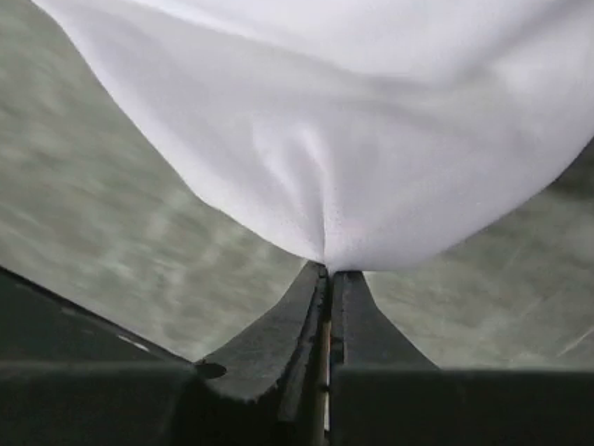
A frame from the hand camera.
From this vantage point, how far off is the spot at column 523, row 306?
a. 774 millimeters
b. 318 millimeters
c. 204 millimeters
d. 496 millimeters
c

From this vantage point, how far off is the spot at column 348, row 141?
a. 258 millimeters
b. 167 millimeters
b

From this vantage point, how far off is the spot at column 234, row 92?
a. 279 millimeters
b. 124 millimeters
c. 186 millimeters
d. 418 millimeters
c

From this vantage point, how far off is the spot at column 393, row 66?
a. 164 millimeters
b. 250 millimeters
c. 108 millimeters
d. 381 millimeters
a

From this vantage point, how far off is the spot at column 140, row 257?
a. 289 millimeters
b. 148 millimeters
a

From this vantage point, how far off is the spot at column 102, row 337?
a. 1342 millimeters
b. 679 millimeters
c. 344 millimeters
c

